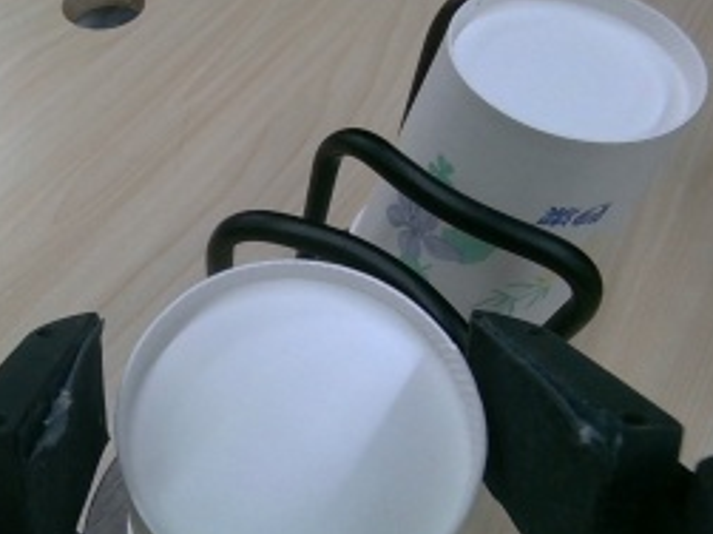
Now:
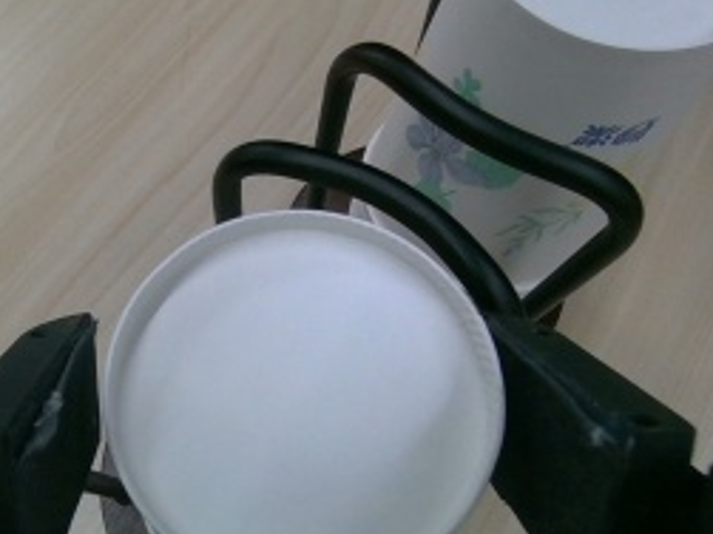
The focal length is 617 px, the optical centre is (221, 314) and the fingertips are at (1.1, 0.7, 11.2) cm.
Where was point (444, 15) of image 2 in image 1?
[419, 108]
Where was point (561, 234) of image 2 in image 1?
[531, 307]
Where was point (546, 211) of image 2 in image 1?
[517, 285]
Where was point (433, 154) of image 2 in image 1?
[411, 231]
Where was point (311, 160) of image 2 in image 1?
[300, 228]
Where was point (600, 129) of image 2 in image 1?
[561, 210]
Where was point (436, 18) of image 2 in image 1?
[412, 110]
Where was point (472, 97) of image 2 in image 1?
[446, 180]
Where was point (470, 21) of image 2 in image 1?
[441, 113]
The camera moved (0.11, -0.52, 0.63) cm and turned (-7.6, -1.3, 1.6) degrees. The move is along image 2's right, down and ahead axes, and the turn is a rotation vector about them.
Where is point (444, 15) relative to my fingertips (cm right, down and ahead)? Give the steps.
Match in image 1: (419, 108)
Lens distortion: small, but the point shifts too little to triangulate reliably
Depth by eye: about 12.9 cm
Right of the camera = (x - centre x) * depth / focal length = (444 - 221) * 12.9 / 617 = 4.7 cm
Down from the camera = (y - centre y) * depth / focal length = (15 - 314) * 12.9 / 617 = -6.3 cm
From the fingertips = (right, down, depth) - fingertips = (4.7, -6.3, 12.9) - (1.1, 0.7, 11.2) = (3.6, -7.0, 1.7) cm
Would the fingertips close on that exact spot? no
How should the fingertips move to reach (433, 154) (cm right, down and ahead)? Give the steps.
Match in image 1: (411, 231)
Lens distortion: small
Without the rotation = (411, 231) rotated by (7.6, 1.3, -1.6) degrees = (428, 139)
Parallax in y = 139 - 154 = -15 px
Pixels from centre = 139 - 314 = -175 px
Depth = (focal length * move down - pixels from centre * move ahead) / parallax = (617 * (-0.52) - (-175) * 0.63) / (-15) = (-320.84 - (-110.25)) / (-15) = -210.59 / (-15) = 14.0 cm
Right of the camera = (x - centre x) * depth / focal length = (433 - 221) * 14.0 / 617 = 4.8 cm
Down from the camera = (y - centre y) * depth / focal length = (154 - 314) * 14.0 / 617 = -3.6 cm
From the fingertips = (right, down, depth) - fingertips = (4.8, -3.6, 14.0) - (1.1, 0.7, 11.2) = (3.7, -4.3, 2.8) cm
Would the fingertips close on that exact spot? no
